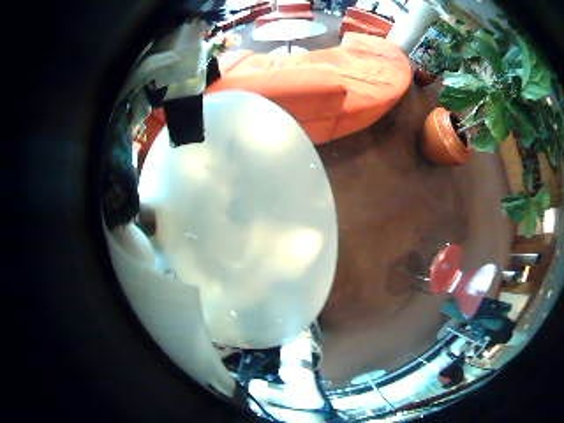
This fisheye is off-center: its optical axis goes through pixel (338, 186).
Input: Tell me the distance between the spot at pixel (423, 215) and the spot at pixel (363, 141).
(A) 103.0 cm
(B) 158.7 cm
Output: (A)
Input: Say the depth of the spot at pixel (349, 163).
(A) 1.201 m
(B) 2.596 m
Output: (A)
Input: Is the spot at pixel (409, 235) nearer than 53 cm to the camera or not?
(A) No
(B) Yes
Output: (A)
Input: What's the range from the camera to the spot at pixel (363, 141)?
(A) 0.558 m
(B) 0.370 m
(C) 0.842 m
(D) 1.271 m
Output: (D)
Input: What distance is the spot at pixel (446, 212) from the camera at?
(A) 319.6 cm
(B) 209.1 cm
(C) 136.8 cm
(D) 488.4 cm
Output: (C)
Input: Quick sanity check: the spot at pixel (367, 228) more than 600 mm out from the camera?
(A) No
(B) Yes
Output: (B)
